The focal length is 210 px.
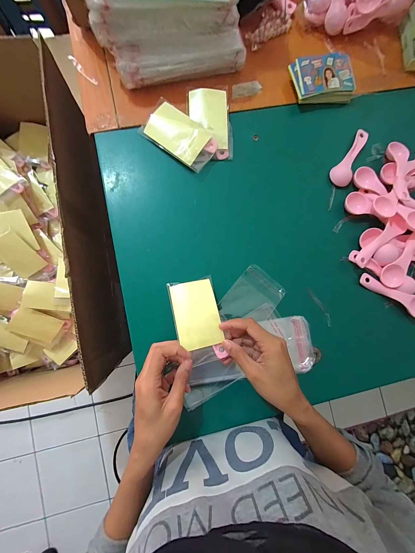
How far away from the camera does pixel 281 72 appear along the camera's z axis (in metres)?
0.352

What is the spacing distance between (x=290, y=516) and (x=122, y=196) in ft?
1.347

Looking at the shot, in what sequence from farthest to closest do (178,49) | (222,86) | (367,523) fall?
(222,86), (178,49), (367,523)

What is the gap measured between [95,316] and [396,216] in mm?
513

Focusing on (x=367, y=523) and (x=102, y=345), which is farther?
(x=102, y=345)

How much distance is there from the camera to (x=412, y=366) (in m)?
0.339

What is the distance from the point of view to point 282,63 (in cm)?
35.4

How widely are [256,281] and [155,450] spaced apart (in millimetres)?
245

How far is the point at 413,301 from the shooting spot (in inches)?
12.37

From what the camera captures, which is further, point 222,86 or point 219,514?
point 222,86

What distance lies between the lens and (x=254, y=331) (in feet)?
0.825

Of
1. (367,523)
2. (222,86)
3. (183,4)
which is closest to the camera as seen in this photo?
(367,523)

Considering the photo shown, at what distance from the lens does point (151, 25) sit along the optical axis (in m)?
0.276

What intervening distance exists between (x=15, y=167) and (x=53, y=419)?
3.763ft

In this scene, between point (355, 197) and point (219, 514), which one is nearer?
point (219, 514)

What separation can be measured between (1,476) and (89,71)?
157.2 cm

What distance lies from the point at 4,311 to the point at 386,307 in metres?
0.770

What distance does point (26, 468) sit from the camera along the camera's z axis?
956 mm

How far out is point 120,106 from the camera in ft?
1.084

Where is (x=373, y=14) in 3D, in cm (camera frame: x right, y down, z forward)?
(27.7, -43.6, 34.3)

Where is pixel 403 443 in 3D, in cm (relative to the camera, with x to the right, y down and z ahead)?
(99.1, 84.5, 104.2)

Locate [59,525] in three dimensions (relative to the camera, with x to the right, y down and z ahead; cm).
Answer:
(-67.8, 114.0, 94.2)

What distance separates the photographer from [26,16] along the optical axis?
980mm
